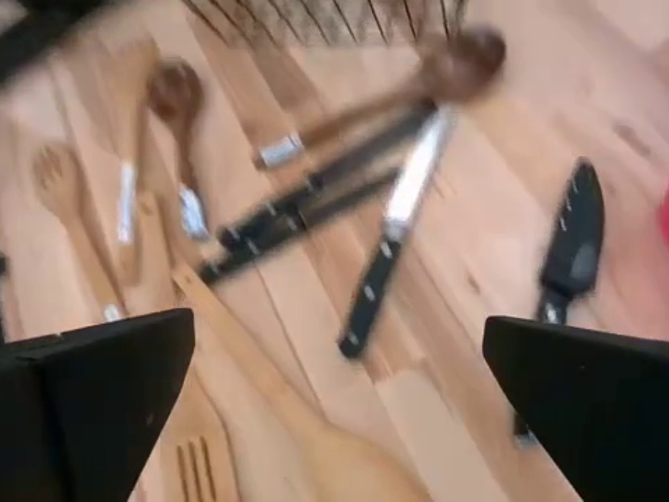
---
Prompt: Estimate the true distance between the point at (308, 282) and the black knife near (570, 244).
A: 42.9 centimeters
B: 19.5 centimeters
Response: B

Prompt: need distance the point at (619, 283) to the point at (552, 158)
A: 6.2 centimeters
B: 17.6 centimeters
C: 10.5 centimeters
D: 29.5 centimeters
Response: C

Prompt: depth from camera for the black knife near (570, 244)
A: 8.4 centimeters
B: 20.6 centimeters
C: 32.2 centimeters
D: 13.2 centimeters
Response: C

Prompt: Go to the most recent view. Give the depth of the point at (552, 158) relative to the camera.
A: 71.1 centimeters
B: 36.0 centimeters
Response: B

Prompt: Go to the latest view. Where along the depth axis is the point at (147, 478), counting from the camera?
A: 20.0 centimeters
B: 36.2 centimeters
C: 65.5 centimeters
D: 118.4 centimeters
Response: B

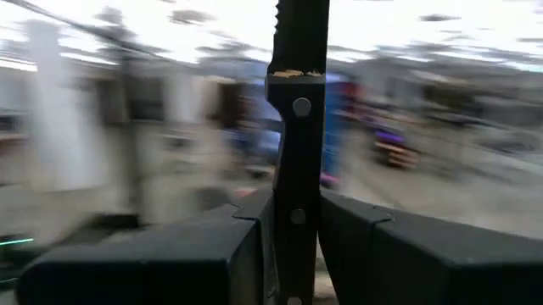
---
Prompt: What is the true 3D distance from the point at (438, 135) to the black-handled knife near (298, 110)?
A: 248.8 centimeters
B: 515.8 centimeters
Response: B

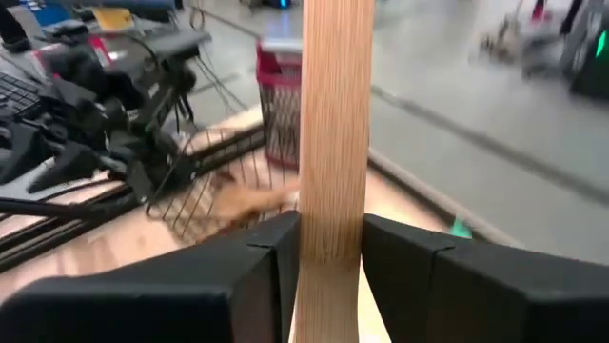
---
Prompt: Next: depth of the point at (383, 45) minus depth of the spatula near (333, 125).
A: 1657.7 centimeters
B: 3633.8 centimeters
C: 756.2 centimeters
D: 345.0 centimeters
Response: D

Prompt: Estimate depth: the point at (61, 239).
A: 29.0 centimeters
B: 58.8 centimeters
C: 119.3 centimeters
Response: B

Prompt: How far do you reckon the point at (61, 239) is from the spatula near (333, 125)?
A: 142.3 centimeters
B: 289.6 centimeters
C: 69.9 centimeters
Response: C

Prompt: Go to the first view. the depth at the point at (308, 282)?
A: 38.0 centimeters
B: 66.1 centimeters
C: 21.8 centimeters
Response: A

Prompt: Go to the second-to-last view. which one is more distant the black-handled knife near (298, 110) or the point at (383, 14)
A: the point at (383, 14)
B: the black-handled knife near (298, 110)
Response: A

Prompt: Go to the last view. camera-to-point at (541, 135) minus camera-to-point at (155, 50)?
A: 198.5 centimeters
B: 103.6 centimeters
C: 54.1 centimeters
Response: B

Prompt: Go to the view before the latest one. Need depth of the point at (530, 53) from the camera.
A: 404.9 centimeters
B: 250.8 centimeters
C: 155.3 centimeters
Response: A

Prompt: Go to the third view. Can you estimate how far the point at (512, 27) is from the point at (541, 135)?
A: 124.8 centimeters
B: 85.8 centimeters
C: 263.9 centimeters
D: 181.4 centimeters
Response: D

